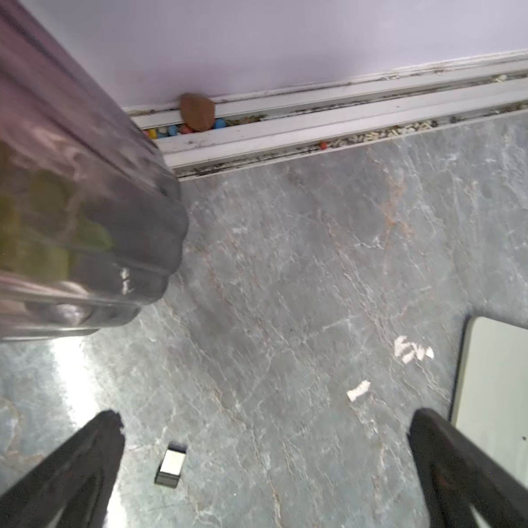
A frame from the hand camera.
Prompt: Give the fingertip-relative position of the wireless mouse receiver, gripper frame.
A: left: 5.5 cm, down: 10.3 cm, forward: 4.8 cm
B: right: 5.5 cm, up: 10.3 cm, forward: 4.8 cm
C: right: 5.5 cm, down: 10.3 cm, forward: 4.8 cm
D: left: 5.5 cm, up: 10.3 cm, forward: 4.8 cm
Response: A

